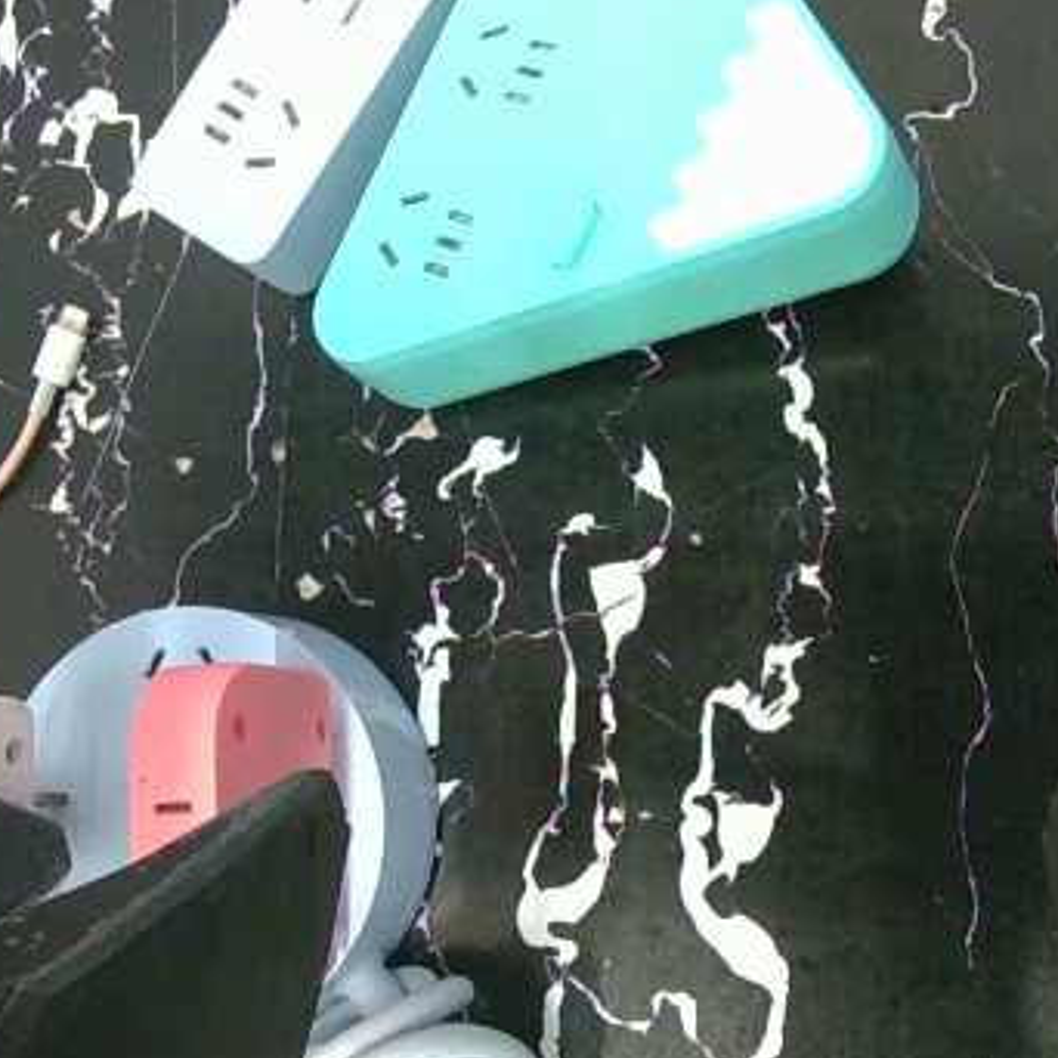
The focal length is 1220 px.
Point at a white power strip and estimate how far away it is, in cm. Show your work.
Location: (258, 162)
Endpoints: (233, 12), (407, 99)
Span in pixels = √((407 - 233)² + (99 - 12)²) = 195 px
True span ≈ 4.9 cm
Distance from the camera = focal length · true span / span in pixels = 1220 · 4.9 / 195 = 30.7 cm
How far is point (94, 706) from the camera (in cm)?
27.9
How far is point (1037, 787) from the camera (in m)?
0.269
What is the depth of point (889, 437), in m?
0.281
